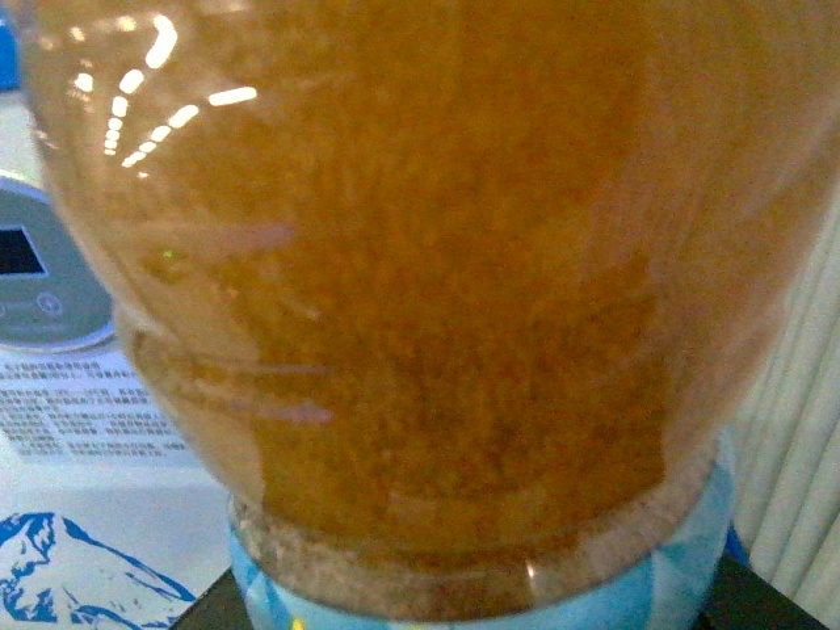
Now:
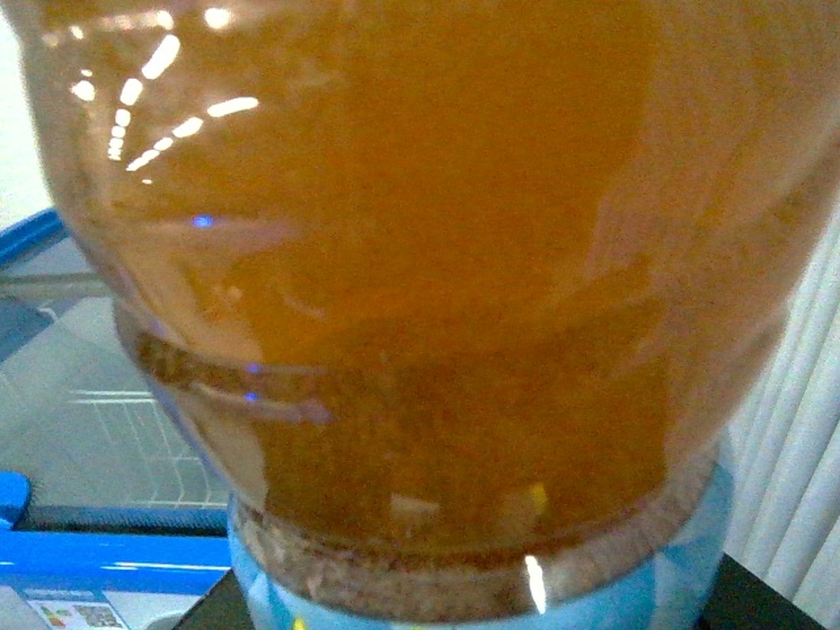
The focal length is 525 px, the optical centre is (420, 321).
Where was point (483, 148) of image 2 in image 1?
[485, 154]
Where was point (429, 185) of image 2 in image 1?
[432, 190]
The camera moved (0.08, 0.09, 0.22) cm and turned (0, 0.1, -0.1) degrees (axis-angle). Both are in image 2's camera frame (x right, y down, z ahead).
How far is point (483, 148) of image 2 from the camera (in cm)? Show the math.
In image 1: (485, 154)
Lens distortion: small
With the camera's turn undone = (485, 154) rotated by (0, -0.1, 0.1) degrees = (484, 154)
Shift in y = 154 − 148 = 6 px, too small to triangulate
Estimated depth ≈ 15.5 cm
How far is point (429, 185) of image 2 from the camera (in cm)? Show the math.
In image 1: (432, 190)
Lens distortion: small
With the camera's turn undone = (432, 190) rotated by (0, -0.1, 0.1) degrees = (431, 190)
Shift in y = 190 − 185 = 5 px, too small to triangulate
Estimated depth ≈ 15.5 cm
